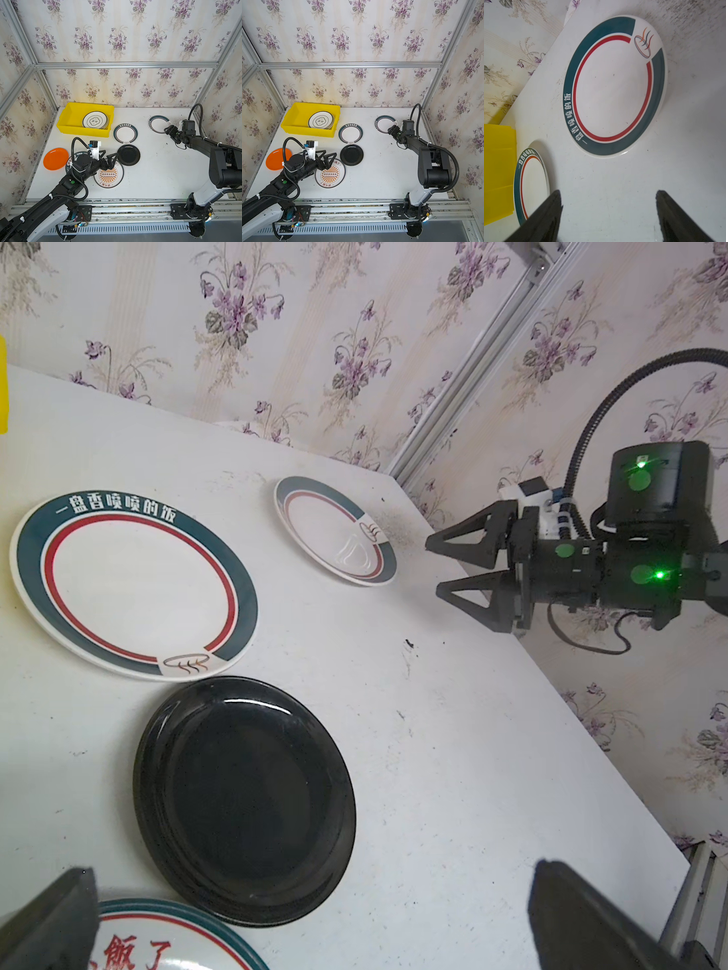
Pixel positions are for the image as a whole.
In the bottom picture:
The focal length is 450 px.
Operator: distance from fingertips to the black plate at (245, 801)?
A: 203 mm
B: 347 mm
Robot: A
